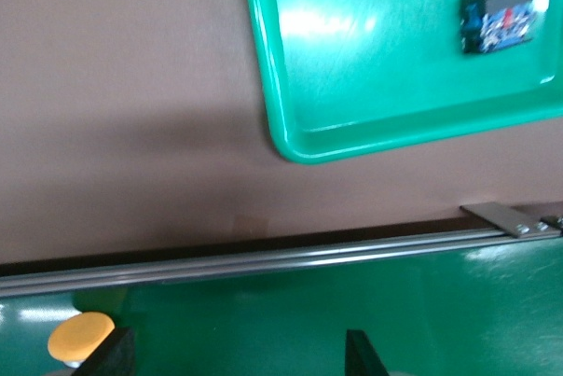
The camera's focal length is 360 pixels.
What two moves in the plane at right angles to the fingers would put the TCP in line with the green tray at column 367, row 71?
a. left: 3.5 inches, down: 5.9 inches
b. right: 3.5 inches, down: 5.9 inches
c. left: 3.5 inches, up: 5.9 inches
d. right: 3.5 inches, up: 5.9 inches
d.
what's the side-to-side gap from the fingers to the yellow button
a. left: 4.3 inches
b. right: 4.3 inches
a.
